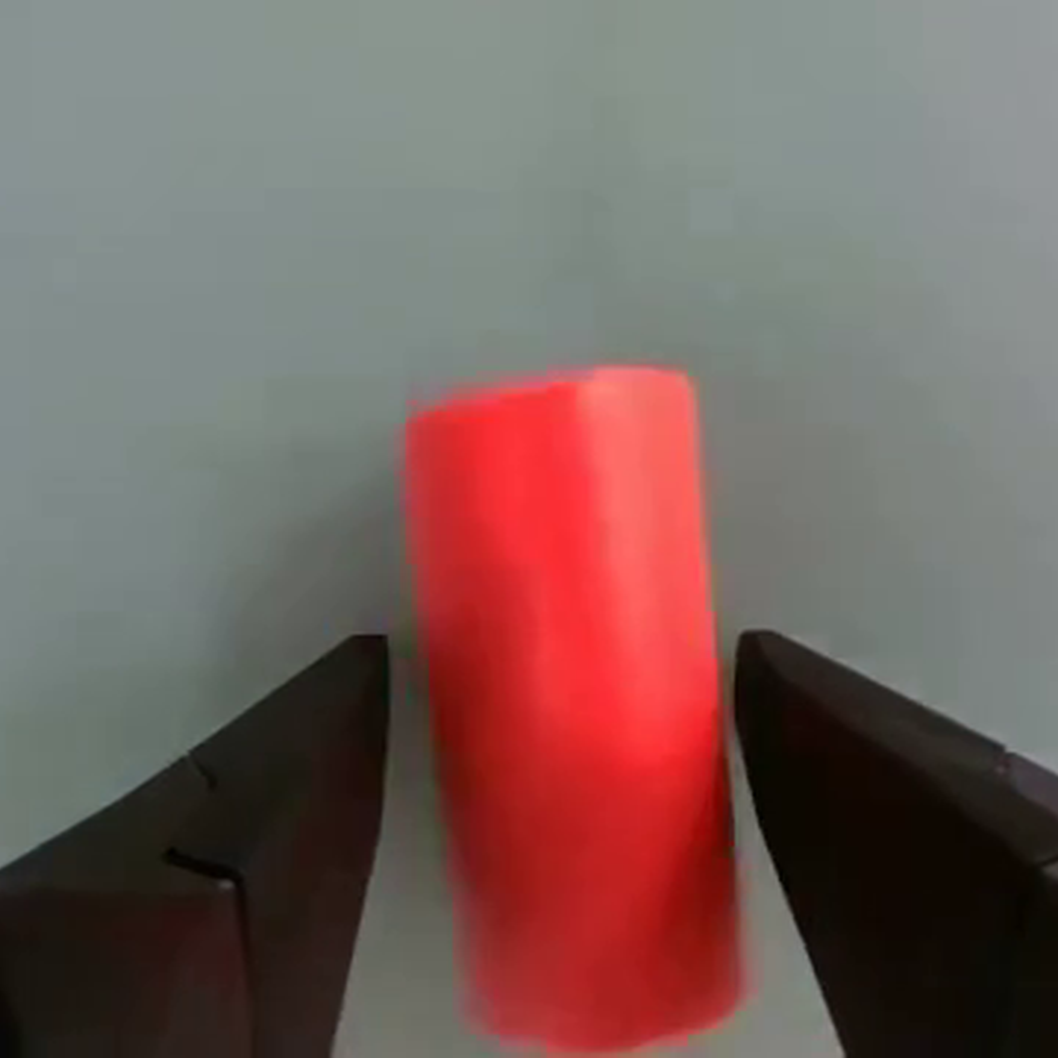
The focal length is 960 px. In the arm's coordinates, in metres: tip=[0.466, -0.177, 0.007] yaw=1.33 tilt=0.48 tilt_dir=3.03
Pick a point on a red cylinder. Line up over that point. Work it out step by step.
Red cylinder: at (553, 465)
Where the gripper would land: (585, 683)
Offset right in the image ≈ -0.004 m
Offset up in the image ≈ 0.021 m
Image right, in the arm's axes = (cos(yaw), sin(yaw)) = (cos(1.33), sin(1.33)) = (0.238, 0.971)
Image up, in the arm's axes = (-sin(yaw), cos(yaw)) = (-0.971, 0.238)
Move = offset right * image right + offset up * image up = -0.004 * (0.238, 0.971) + 0.021 * (-0.971, 0.238) = (-0.021, 0.001) m
Goal = tip + move = (0.466, -0.177) + (-0.021, 0.001) = (0.445, -0.176) m
Length of the move = sqrt((-0.021)^2 + 0.001^2) = 0.021 m
Already lined up (within 0.02 m)? 0.021 >= 0.02, so no
